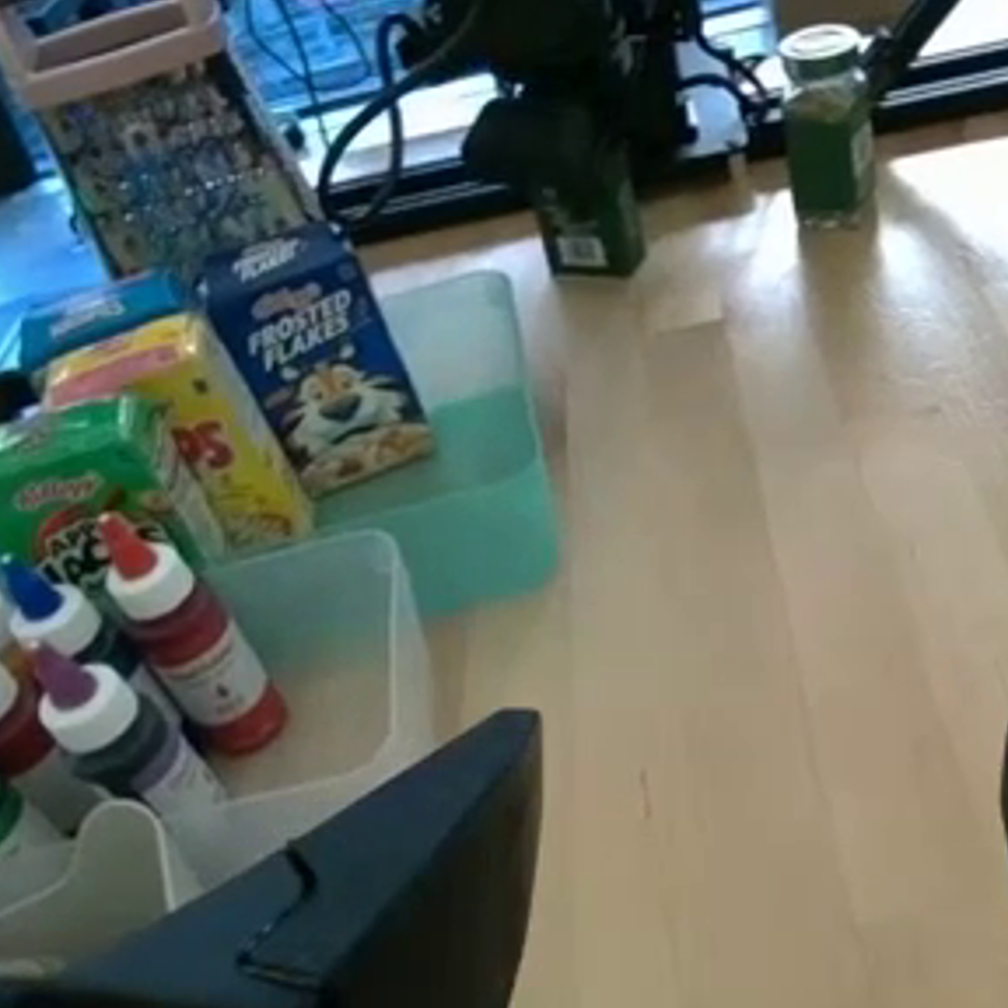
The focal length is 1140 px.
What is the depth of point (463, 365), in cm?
62.4
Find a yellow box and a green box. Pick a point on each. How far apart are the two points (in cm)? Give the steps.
Yellow box: pixel (159, 362), depth ~ 47.1 cm
Green box: pixel (75, 463), depth ~ 44.4 cm
Offset across the image ~ 4.9 cm
Depth offset = 47.1 - 44.4 = 2.7 cm
Distance = sqrt(offset across the image**2 + depth offset**2) = sqrt(4.9**2 + 2.7**2) = 5.6 cm
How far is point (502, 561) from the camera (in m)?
0.502
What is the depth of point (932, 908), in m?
0.373
